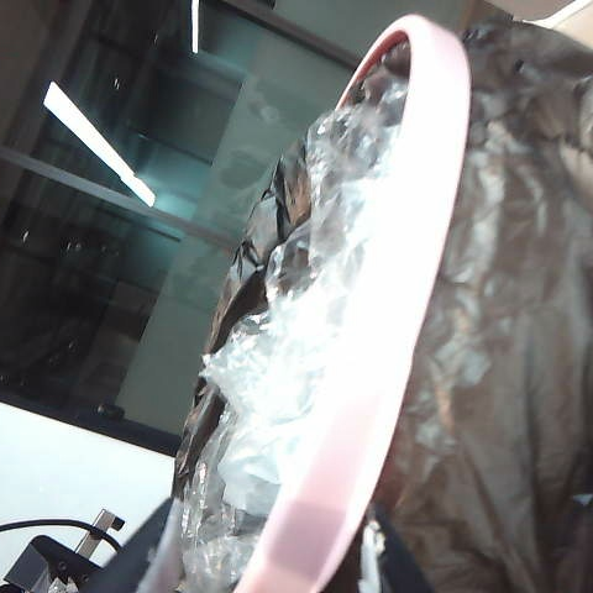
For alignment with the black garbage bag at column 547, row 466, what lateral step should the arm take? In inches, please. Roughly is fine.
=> 2 in right
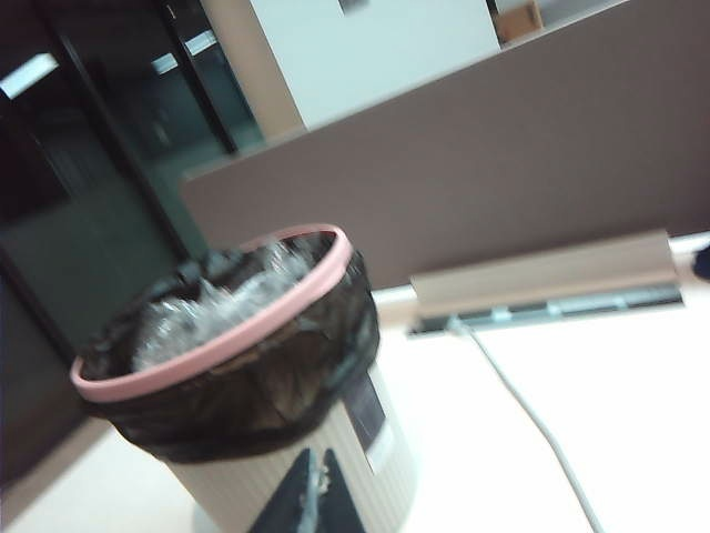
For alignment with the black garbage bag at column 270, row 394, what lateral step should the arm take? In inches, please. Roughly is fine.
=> 2 in left
